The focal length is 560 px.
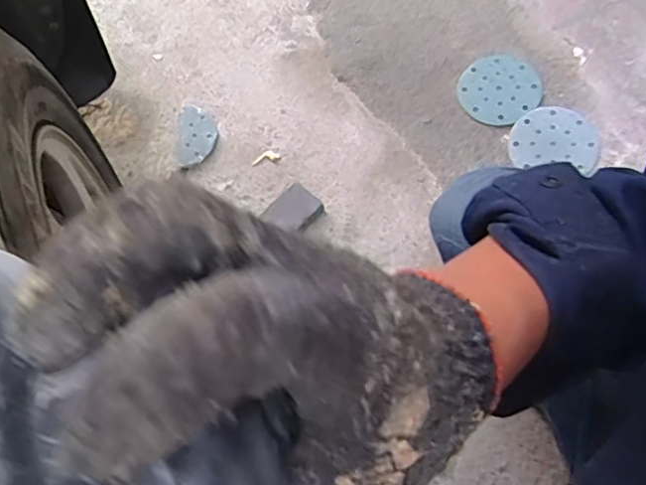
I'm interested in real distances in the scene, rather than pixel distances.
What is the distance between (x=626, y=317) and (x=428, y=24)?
1.01 meters

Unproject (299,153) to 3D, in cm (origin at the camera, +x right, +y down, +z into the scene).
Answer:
(-4.7, -17.1, 107.0)

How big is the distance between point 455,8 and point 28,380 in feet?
3.96

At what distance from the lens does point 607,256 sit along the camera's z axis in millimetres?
265

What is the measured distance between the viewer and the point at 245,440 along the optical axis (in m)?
0.12

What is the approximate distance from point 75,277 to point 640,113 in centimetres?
112.0

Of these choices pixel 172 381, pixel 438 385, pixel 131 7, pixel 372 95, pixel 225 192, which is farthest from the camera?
pixel 131 7

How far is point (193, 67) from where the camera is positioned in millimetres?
1143

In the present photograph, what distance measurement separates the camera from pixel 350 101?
1114mm

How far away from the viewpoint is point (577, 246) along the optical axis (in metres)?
0.26

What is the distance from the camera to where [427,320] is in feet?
0.58

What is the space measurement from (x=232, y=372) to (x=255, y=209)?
933 mm

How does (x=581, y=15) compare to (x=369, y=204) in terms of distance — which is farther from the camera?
(x=581, y=15)

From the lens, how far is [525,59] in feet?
3.61

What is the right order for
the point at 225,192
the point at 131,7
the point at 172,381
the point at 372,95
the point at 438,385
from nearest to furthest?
1. the point at 172,381
2. the point at 438,385
3. the point at 225,192
4. the point at 372,95
5. the point at 131,7

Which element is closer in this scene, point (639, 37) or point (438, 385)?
point (438, 385)

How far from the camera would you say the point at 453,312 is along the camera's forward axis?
0.647 ft

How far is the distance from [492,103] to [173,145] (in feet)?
2.02

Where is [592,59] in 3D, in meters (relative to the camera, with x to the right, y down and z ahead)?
(0.513, -0.349, 1.081)

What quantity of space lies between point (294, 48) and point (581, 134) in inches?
23.43

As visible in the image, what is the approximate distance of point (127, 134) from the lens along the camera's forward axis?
3.545 feet

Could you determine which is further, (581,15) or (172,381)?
(581,15)

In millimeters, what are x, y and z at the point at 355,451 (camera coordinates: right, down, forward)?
(9, 57, 153)
